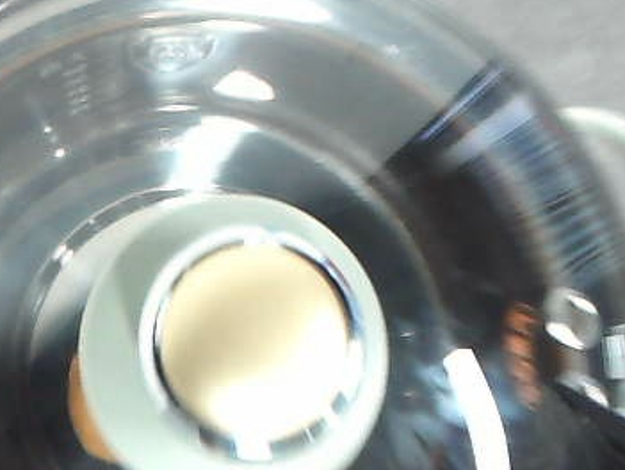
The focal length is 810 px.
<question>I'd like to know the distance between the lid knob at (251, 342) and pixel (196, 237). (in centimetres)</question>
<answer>~2.5 centimeters</answer>
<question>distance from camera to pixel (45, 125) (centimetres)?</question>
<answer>~24.8 centimeters</answer>
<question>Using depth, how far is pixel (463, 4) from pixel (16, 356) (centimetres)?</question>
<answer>~27.1 centimeters</answer>
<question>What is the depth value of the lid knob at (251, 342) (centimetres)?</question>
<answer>~16.2 centimeters</answer>
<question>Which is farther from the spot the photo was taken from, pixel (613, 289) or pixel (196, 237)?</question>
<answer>pixel (613, 289)</answer>
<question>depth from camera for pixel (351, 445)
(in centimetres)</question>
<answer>~18.7 centimeters</answer>
